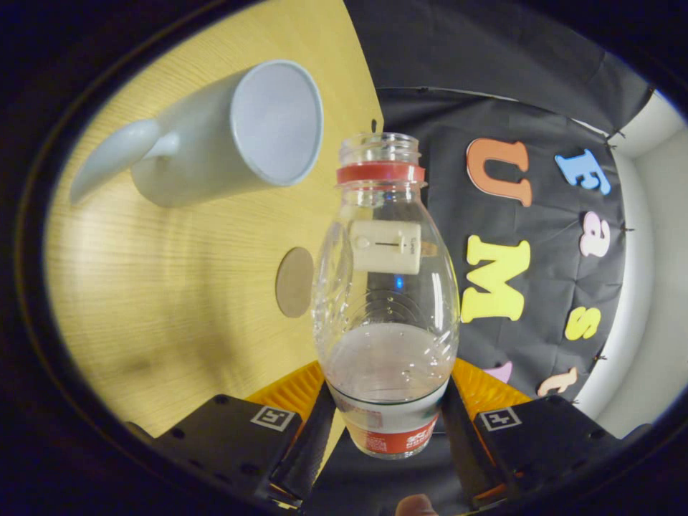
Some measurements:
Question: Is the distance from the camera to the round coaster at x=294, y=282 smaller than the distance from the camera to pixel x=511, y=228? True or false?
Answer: True

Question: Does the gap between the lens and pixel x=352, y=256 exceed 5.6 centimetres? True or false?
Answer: True

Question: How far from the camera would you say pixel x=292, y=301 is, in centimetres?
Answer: 36.2 centimetres

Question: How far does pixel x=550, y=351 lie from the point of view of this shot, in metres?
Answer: 0.666 metres

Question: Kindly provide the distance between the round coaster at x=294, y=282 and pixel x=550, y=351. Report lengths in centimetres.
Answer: 112.5 centimetres

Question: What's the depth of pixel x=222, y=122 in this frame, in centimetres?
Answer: 8.5 centimetres

